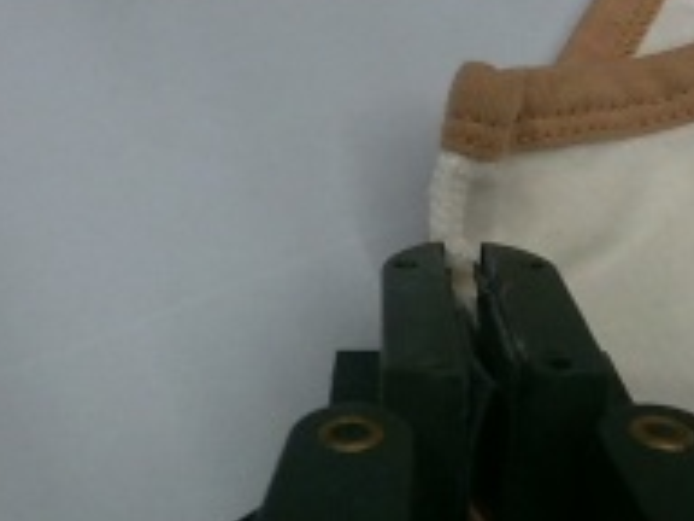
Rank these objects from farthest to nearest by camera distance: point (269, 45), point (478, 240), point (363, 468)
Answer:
point (269, 45) → point (478, 240) → point (363, 468)

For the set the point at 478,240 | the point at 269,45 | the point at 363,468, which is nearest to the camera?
the point at 363,468

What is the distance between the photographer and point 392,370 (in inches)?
3.05

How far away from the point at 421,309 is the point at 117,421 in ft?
0.16

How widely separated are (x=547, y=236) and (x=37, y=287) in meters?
0.07

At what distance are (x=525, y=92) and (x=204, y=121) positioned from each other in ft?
0.17

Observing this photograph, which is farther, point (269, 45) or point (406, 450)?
point (269, 45)

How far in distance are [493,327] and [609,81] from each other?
58 mm

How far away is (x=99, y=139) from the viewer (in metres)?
0.12

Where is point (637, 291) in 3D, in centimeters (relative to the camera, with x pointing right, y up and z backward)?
(4.4, -0.5, -11.6)

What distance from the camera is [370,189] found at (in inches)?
4.81

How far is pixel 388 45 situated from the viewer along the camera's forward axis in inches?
5.20

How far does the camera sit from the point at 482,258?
10.0cm

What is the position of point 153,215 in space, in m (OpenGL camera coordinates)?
(-0.029, 0.007, -0.121)

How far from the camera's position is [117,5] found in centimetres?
13.4

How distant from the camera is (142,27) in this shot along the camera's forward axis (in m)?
0.13

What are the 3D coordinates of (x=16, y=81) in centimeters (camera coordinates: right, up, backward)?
(-5.3, 2.9, -12.9)

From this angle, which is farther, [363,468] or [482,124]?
[482,124]

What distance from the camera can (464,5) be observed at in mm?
135

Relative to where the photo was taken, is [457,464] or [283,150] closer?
[457,464]

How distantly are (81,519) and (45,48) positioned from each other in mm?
75

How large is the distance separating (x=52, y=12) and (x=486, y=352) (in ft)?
0.31

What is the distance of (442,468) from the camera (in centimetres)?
7.9
